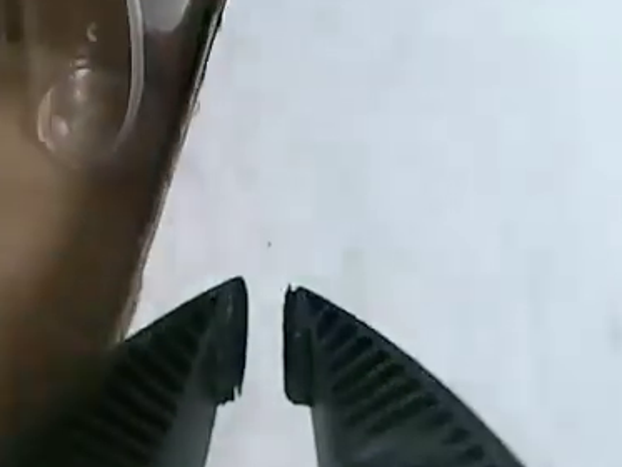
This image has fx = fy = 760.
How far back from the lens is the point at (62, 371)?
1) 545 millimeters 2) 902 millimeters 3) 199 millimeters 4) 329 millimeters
3

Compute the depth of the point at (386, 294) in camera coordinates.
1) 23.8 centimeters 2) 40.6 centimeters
1

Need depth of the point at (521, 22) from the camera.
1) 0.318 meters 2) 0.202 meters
1

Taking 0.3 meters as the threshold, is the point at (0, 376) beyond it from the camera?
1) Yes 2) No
2

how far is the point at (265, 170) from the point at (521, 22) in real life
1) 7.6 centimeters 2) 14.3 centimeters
2

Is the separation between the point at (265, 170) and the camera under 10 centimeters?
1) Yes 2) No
2

